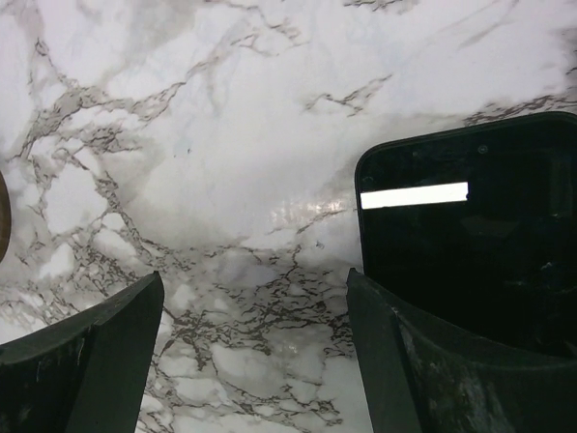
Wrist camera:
The TCP must translate sideways to align with the phone near (471,251), by 7.3 centimeters to the right.
